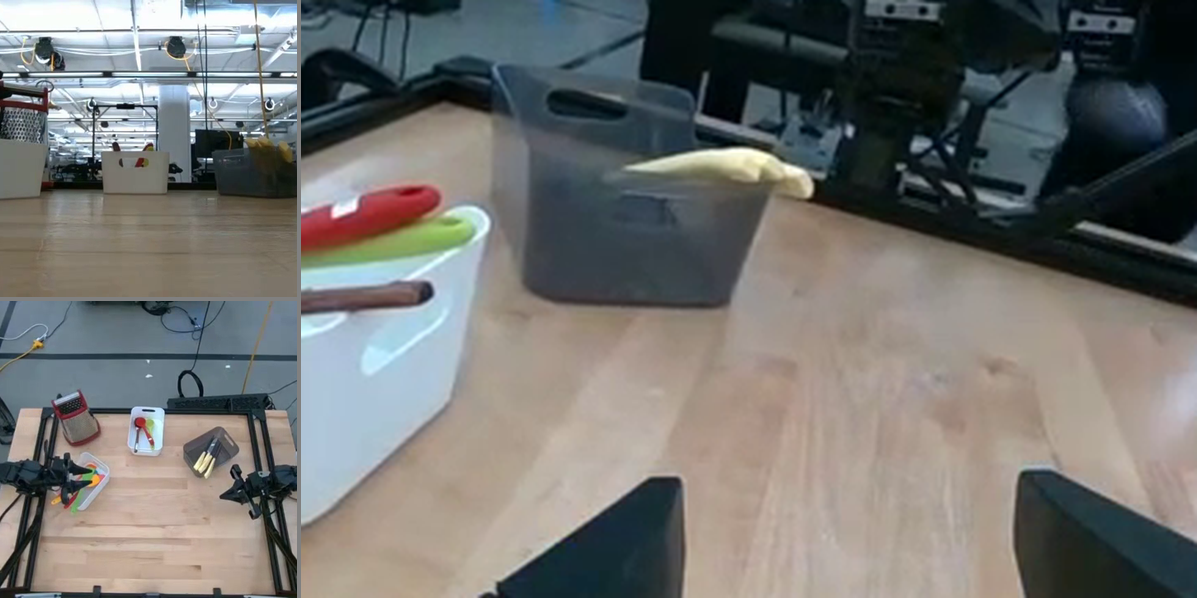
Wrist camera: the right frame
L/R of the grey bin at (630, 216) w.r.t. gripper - Left
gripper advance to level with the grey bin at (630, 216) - 0.36 m
